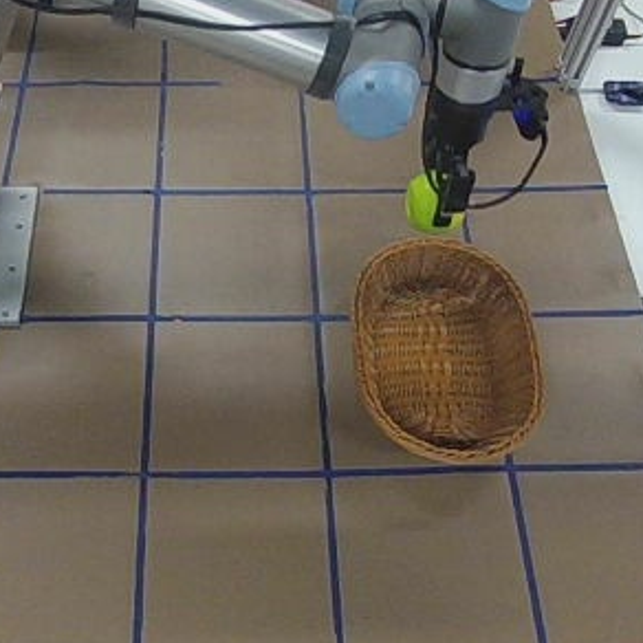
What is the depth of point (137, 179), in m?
1.315
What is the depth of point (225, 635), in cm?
96.5
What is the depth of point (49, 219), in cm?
127.7
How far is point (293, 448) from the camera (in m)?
1.084
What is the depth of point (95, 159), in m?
1.342
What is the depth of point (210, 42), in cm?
75.2
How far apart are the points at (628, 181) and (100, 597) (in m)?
1.122
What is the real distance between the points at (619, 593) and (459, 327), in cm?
40.0
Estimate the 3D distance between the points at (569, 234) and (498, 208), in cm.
11.5
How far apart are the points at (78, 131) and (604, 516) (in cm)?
99.9
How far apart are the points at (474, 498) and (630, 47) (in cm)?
105.1
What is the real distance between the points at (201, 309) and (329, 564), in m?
0.412
